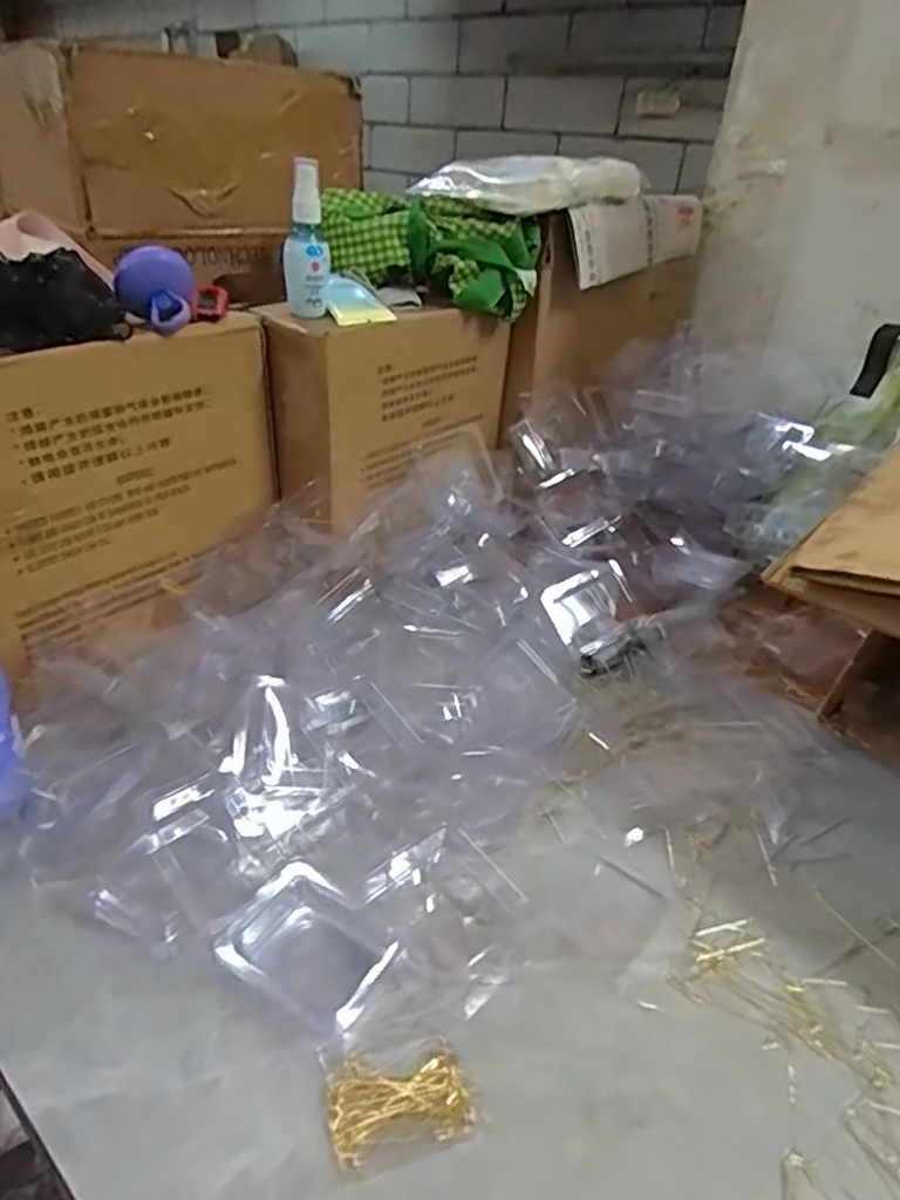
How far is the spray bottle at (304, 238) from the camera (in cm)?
62.3
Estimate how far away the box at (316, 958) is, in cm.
41.9
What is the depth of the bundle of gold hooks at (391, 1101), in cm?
36.2
